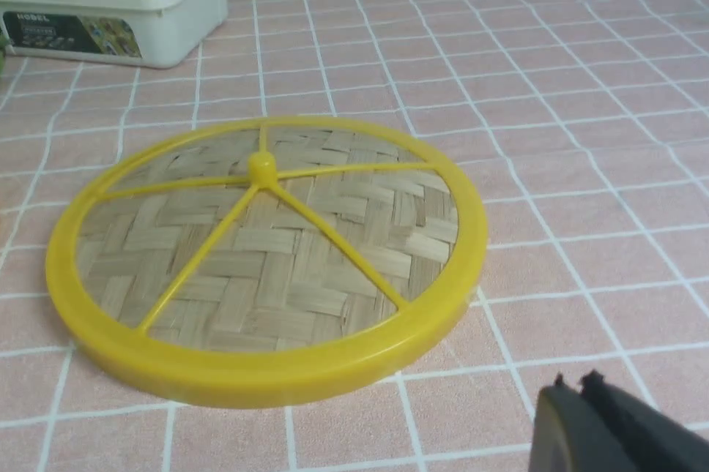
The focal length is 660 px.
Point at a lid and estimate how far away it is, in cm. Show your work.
Position in the image: (264, 257)
Edge pixels: (50, 292), (487, 233)
Size in pixels = √((487 - 50)² + (292 - 233)²) = 441 px
Physical size ≈ 21.4 cm
Depth = focal length · physical size / size in pixels = 660 · 21.4 / 441 = 32.0 cm
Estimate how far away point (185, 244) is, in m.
0.331
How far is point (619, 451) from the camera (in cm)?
9.5
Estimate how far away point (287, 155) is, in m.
0.382
